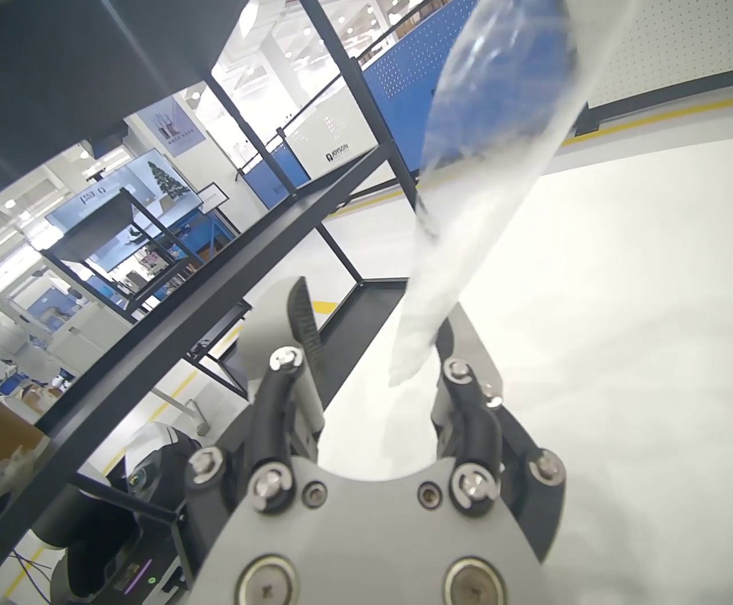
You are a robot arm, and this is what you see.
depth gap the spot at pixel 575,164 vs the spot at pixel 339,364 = 0.74 metres
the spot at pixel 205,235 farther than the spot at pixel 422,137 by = 1.19 metres
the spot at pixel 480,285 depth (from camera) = 0.26 metres
